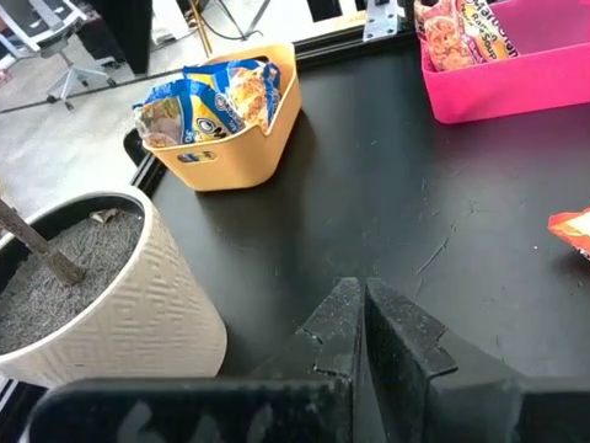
Query: For this image, determine the depth of pixel [173, 155]. (in cm)
Result: 44.2
Query: For this image, determine the depth of pixel [28, 138]. (in cm)
Result: 332.1
Query: For this image, determine the depth of pixel [117, 197]. (in cm)
Result: 28.3
Query: For this image, determine the depth of pixel [425, 175]. (in cm)
Result: 38.3
Query: For this image, determine the depth of pixel [55, 100]. (in cm)
Result: 370.2
Query: For this image, determine the depth of pixel [510, 411]. (in cm)
Result: 3.6
